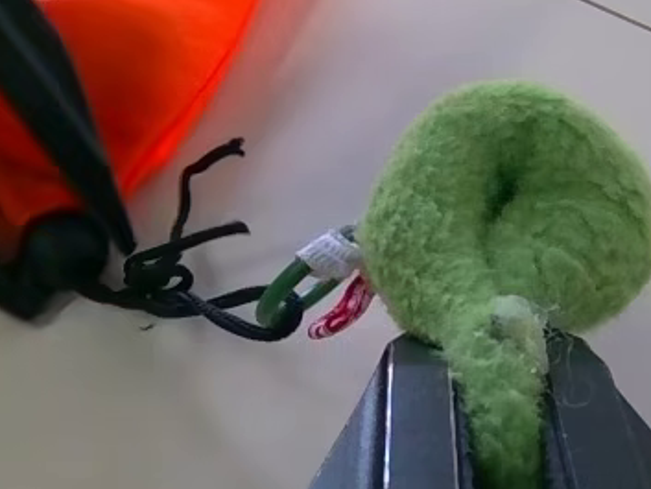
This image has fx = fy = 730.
Input: Could you check which is nearer to the camera, point (399, 430) or point (570, 226)?
Output: point (399, 430)
Input: I need to know which is nearer the camera, the fuzzy green charm located at (515, 222) or point (91, 192).
Output: fuzzy green charm located at (515, 222)
Input: Point (323, 255) closer than point (445, 327)?
Output: no
Input: Determine the distance from the fuzzy green charm located at (515, 222) to point (445, 327). I need it in cm. Number only.
Output: 1.9
Input: Estimate the distance between the camera and point (406, 157). I need it in cm. Number only.
Output: 9.6
Input: Tell me the distance between point (323, 255) and point (399, 430). I need it in cm. Number only.
Output: 4.3
Input: Can you tell how far point (603, 310) is from the camera, in cm? Number only.
Output: 8.9
